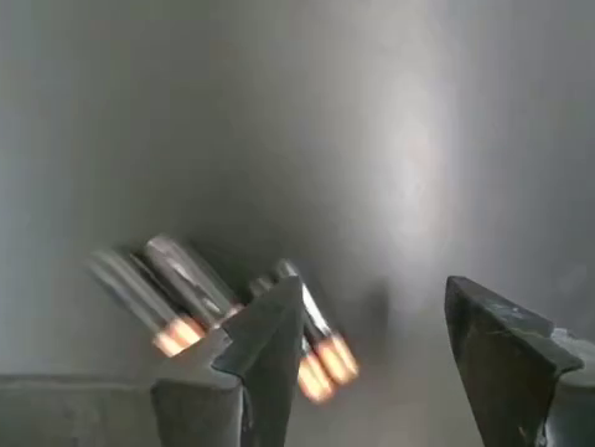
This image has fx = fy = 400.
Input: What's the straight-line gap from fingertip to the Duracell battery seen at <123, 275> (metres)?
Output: 0.088 m
